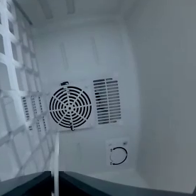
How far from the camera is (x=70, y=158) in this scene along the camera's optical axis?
7.80 inches

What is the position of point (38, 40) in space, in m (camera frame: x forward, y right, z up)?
(0.178, -0.103, 0.116)

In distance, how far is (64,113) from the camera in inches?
7.54

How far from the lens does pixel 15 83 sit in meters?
0.083

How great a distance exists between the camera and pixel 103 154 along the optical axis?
0.709 feet

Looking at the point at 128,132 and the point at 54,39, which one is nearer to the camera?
the point at 54,39

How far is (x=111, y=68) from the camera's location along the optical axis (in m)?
0.215

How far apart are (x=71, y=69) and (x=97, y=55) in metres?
0.055

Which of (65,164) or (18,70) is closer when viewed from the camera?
(18,70)

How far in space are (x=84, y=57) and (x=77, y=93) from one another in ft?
0.221

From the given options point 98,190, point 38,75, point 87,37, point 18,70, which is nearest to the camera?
point 98,190

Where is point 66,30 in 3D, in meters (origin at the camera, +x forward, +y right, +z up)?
(0.193, -0.050, 0.132)

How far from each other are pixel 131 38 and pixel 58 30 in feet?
0.453

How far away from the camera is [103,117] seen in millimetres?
213

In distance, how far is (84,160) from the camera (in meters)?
0.207

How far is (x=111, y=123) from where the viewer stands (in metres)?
0.217

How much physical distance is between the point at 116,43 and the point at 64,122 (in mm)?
184
